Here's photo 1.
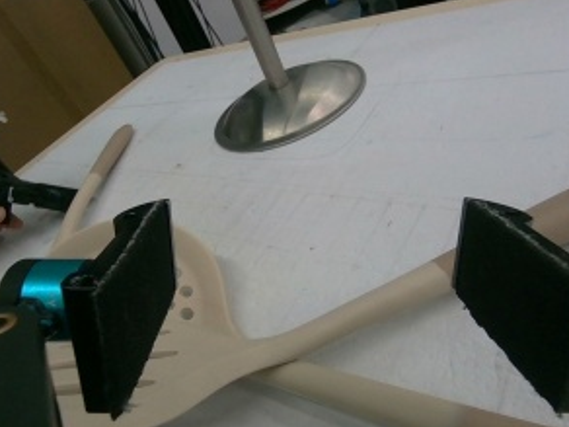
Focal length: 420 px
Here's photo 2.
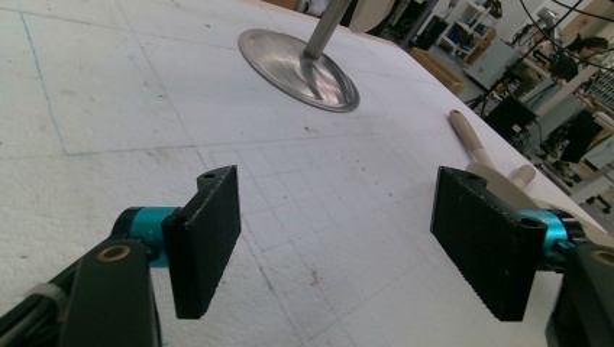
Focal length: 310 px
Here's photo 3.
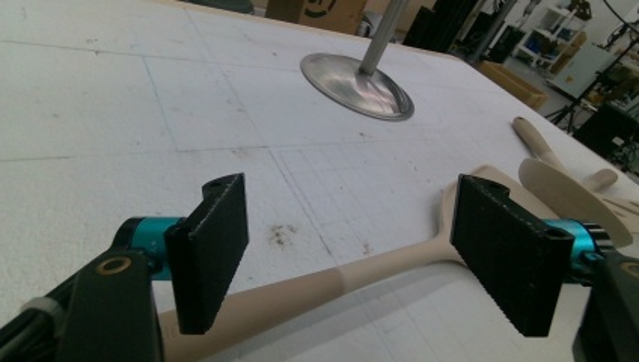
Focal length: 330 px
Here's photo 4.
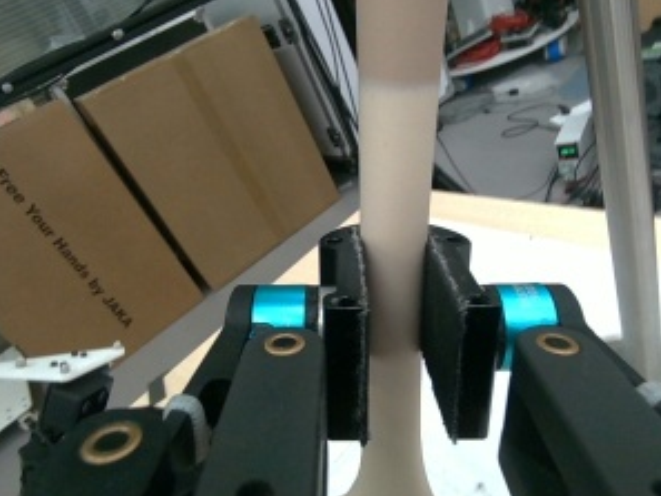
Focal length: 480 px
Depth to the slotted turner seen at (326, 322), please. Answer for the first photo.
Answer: 17.5 cm.
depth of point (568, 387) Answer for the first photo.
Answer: 6.9 cm.
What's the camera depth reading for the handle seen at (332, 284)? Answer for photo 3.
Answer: 15.8 cm.
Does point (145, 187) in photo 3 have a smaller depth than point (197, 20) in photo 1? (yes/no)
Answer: Yes.
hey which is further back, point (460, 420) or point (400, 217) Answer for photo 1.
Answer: Point (400, 217).
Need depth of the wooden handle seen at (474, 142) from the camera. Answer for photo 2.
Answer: 43.3 cm.
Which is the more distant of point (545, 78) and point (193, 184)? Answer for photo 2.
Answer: Point (545, 78).
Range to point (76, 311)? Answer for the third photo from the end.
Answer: 4.9 cm.
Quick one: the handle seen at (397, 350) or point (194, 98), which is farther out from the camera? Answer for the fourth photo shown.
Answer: Point (194, 98).
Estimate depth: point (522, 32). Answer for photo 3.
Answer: 353.6 cm.
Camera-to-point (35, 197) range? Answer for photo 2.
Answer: 12.9 cm.
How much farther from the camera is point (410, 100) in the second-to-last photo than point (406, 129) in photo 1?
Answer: 13.3 cm.
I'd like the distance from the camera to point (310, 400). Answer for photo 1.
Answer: 16.6 cm.
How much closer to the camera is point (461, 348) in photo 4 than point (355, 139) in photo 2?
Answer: 22.3 cm.
